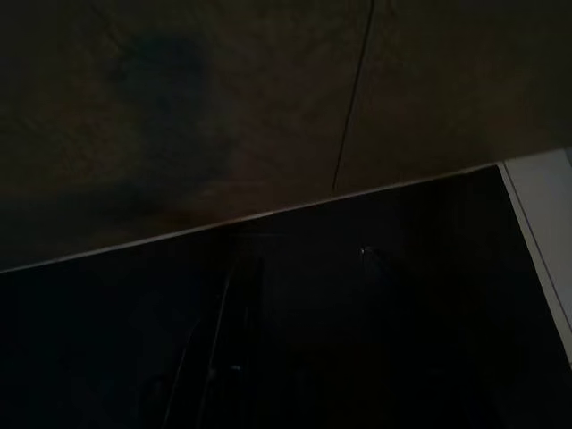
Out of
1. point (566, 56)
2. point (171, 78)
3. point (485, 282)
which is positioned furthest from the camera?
point (485, 282)

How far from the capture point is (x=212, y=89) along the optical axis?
0.300 meters

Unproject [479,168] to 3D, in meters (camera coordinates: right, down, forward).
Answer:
(0.408, -0.082, 0.749)

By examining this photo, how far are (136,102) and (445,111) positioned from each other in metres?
0.348

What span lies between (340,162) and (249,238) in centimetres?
29.5

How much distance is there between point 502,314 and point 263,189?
53.9 cm

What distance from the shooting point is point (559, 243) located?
0.722 meters

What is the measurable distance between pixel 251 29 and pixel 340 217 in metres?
0.539

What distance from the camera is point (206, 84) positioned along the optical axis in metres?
0.292

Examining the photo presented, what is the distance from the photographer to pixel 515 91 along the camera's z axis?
42.4 centimetres

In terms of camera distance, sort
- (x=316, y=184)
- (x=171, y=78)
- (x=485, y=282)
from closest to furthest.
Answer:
(x=171, y=78) → (x=316, y=184) → (x=485, y=282)

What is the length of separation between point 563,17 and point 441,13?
125 mm

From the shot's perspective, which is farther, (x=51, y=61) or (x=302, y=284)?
(x=302, y=284)

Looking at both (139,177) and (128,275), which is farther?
(128,275)

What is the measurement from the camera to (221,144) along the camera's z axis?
1.296 feet

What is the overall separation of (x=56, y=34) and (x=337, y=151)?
1.121ft

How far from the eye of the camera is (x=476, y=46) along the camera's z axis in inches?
12.49

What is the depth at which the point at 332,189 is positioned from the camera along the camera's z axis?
25.97 inches

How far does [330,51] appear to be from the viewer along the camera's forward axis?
28.5 cm

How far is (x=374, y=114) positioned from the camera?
0.405 metres

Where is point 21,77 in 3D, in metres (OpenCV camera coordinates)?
(-0.180, -0.088, 0.243)

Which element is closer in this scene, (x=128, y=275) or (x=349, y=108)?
(x=349, y=108)

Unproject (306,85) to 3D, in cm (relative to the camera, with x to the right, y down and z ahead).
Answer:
(1.8, -11.0, 32.3)
